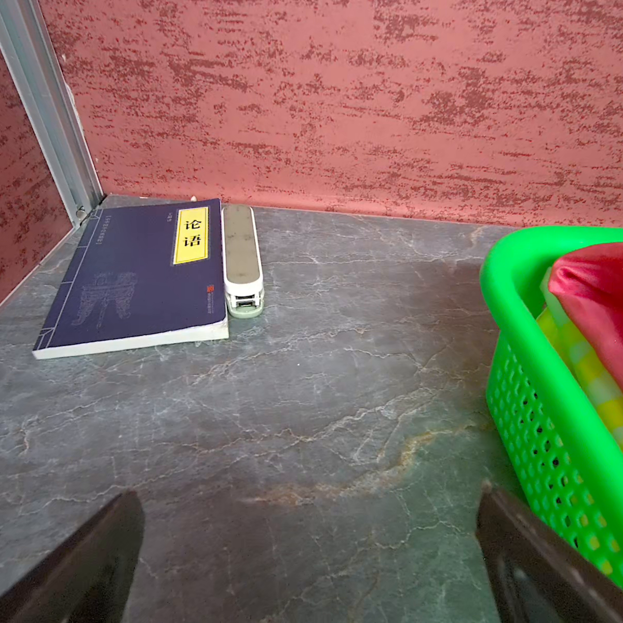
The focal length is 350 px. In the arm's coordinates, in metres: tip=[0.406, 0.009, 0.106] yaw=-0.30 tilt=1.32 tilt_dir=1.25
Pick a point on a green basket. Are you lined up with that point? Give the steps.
Green basket: pixel (585, 478)
Going straight down, the gripper lands at: (295, 600)
Gap right in the picture ≈ 0.090 m
Gap up in the picture ≈ 0.012 m
Picture right, in the arm's axes = (cos(yaw), sin(yaw)) = (cos(-0.30), sin(-0.30)) = (0.955, -0.296)
Picture up, in the arm's axes = (-sin(yaw), cos(yaw)) = (0.296, 0.955)
Move = gap right * picture right + gap up * picture up = 0.090 * (0.955, -0.296) + 0.012 * (0.296, 0.955) = (0.090, -0.015) m
Target = tip + move = (0.406, 0.009) + (0.090, -0.015) = (0.496, -0.006) m
Length of the move = sqrt(0.090^2 + (-0.015)^2) = 0.091 m
Lined up (within 0.02 m)? 0.091 >= 0.02, so no
